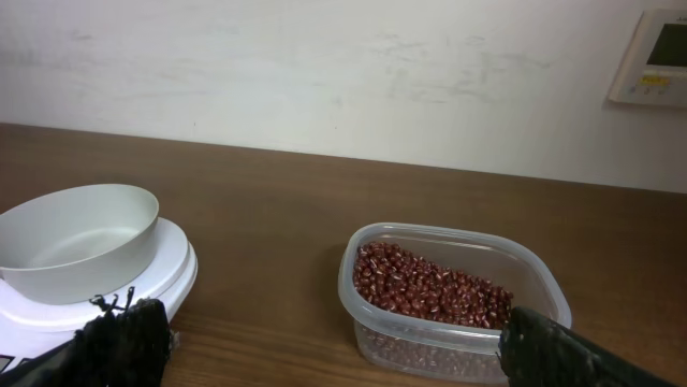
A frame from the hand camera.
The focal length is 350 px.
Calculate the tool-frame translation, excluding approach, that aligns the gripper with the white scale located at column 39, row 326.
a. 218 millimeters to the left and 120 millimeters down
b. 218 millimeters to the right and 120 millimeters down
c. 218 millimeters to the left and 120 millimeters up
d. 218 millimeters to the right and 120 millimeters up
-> a.
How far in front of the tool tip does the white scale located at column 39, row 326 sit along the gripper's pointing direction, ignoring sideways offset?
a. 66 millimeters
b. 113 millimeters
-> b.
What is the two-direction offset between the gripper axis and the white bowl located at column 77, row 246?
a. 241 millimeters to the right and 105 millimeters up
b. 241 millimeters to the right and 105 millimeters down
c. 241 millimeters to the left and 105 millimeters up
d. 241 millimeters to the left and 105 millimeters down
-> d.
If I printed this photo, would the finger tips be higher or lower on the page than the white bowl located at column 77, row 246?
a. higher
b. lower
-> b.
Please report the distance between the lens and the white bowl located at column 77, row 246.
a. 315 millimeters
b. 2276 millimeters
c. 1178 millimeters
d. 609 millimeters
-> a.
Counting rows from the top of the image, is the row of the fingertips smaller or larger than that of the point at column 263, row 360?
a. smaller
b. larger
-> a.
